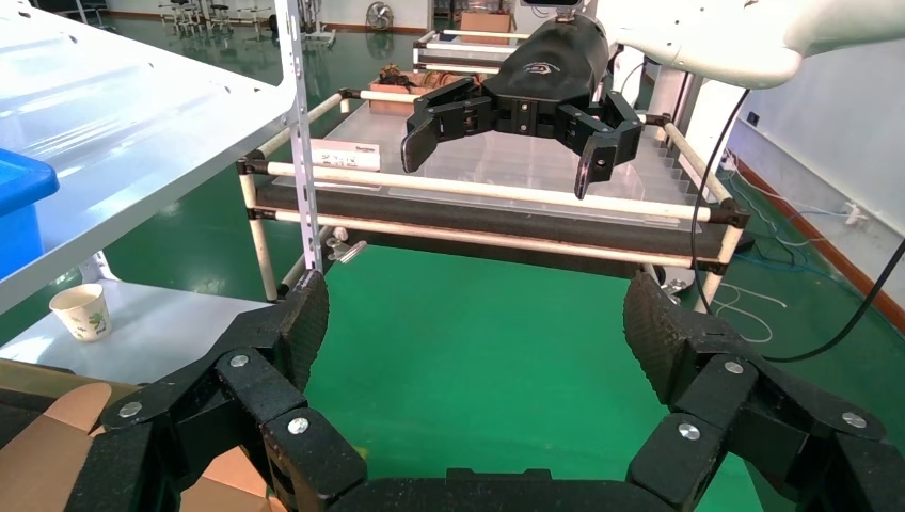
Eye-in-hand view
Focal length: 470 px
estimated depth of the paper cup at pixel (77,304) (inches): 30
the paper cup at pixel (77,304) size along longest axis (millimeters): 94
